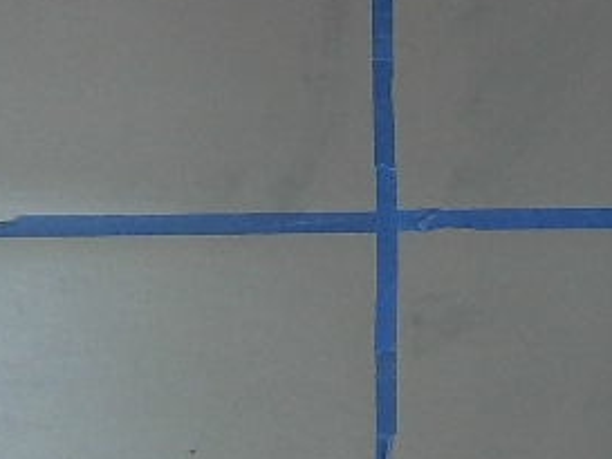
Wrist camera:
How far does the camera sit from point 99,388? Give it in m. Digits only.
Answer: 0.503
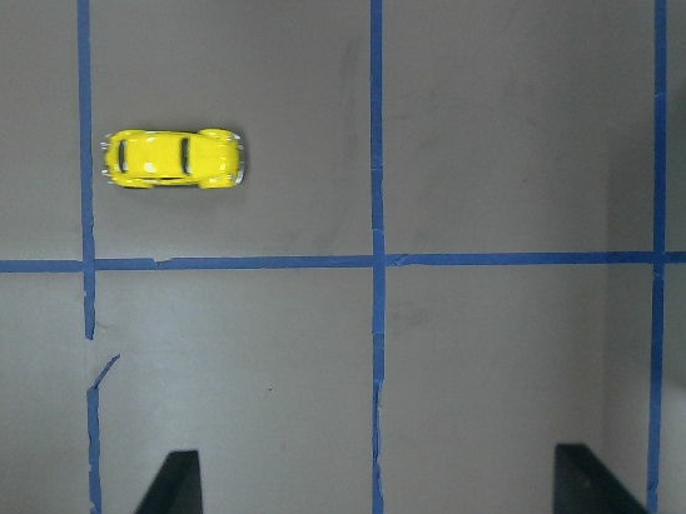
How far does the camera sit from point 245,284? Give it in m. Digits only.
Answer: 0.495
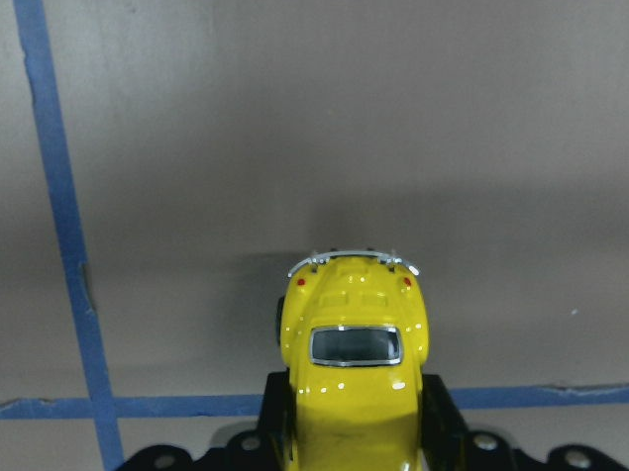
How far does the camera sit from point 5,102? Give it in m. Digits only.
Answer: 0.164
